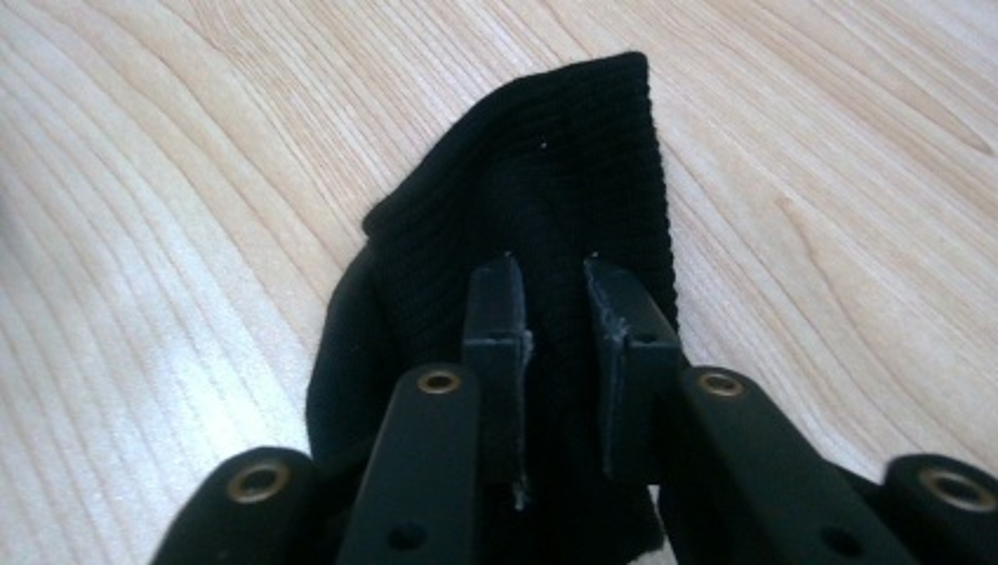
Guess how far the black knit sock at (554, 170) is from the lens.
around 126 millimeters
